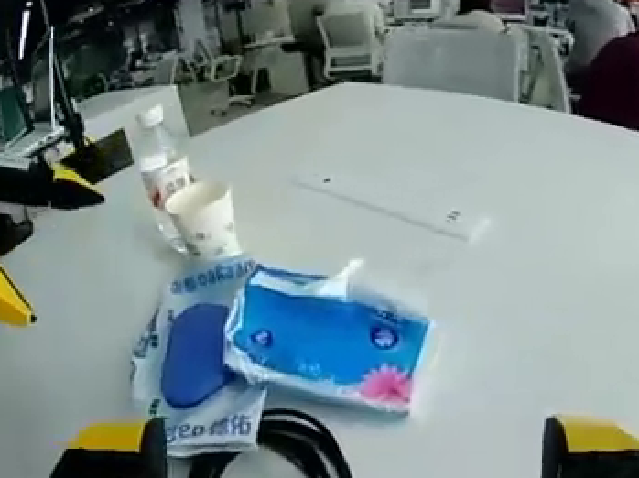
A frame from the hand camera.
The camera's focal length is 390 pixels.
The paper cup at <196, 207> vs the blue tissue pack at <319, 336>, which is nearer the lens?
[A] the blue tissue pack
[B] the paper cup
A

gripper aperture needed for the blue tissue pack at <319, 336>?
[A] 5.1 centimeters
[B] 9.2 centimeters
B

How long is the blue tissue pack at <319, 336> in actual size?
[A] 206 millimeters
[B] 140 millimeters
B

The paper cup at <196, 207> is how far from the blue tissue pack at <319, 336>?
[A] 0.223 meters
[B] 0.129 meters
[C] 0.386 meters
A

